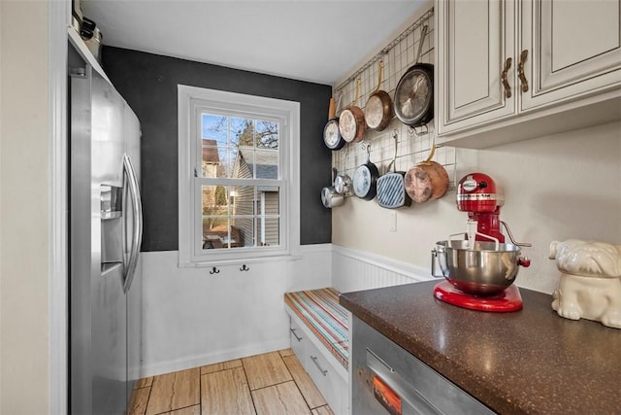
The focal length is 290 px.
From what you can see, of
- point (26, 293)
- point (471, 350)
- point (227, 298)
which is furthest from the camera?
point (227, 298)

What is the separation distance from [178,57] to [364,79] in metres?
1.47

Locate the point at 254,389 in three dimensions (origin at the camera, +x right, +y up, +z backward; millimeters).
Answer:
(-389, -1266, -2008)

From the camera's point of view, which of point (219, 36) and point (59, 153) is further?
point (219, 36)

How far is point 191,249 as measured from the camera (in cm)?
230

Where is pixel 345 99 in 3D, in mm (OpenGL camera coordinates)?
(316, 961, -2566)

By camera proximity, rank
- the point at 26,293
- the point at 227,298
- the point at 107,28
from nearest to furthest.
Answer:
1. the point at 26,293
2. the point at 107,28
3. the point at 227,298

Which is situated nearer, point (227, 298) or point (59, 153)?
point (59, 153)

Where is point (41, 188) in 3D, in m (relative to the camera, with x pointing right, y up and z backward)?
(-1.02, 0.07, -1.09)

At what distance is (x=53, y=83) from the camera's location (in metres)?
1.08

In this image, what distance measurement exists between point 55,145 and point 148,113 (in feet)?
3.98

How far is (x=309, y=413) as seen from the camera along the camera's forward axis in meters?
1.77

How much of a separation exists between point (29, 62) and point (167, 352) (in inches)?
79.5

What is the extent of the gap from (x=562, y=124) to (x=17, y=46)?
1.98 m

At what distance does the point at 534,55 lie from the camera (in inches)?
33.4

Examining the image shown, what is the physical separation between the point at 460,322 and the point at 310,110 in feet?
7.40

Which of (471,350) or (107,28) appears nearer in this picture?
(471,350)

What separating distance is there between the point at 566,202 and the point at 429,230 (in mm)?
678

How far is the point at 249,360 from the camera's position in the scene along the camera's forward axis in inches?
94.1

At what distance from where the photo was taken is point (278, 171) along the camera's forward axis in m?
2.65

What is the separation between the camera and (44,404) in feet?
3.58

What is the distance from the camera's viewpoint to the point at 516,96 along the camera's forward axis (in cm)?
90

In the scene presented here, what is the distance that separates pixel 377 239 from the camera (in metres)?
2.12
